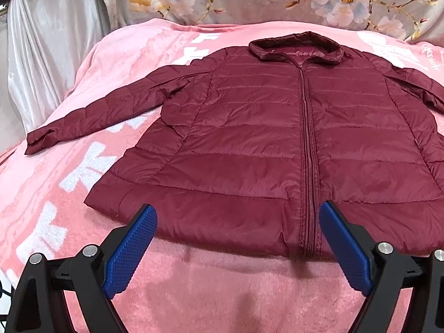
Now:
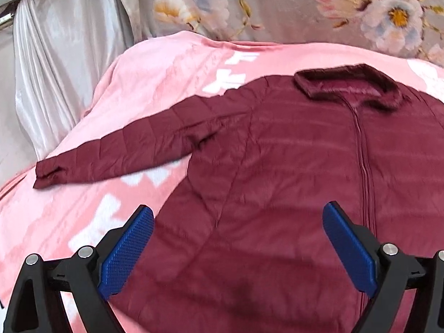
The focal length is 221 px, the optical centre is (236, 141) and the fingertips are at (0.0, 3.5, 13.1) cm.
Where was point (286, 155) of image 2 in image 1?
[239, 94]
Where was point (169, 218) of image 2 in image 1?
[146, 143]
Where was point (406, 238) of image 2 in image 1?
[342, 141]
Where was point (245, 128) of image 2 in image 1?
[207, 82]
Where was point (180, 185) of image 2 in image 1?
[154, 123]
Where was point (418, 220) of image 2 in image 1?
[354, 130]
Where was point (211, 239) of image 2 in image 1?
[180, 151]
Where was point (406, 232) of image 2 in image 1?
[342, 137]
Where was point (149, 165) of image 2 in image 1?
[129, 116]
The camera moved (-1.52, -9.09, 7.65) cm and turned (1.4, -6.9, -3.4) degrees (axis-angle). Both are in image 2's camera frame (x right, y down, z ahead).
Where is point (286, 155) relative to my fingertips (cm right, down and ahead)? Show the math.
In image 1: (239, 94)
Lens distortion: small
With the camera's turn undone = (239, 94) rotated by (-1.4, 6.9, 3.4) degrees = (268, 100)
Shift in y = 100 - 155 = -55 px
Pixels from centre = 100 - 141 = -41 px
Depth = (focal length * move down - pixels from centre * move ahead) / shift = (221 * (-9.09) - (-41) * 7.65) / (-55) = (-2008.89 - (-313.65)) / (-55) = -1695.24 / (-55) = 30.8 cm
Right of the camera = (x - centre x) * depth / focal length = (286 - 236) * 30.8 / 221 = 7.0 cm
Down from the camera = (y - centre y) * depth / focal length = (155 - 141) * 30.8 / 221 = 2.0 cm
Offset = (right, down, depth) - fingertips = (7.0, 2.0, 30.8) - (0.0, 3.5, 13.1) = (7.0, -1.5, 17.7) cm
Between the fingers? no
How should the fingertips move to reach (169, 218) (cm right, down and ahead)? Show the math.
In image 1: (146, 143)
Lens distortion: too large to triangulate
Depth by eye ≈ 25.1 cm
Right of the camera ≈ -8.3 cm
Down from the camera ≈ 9.4 cm
Offset = (right, down, depth) - fingertips = (-8.3, 9.4, 25.1) - (0.0, 3.5, 13.1) = (-8.3, 5.9, 12.0) cm
Between the fingers? no
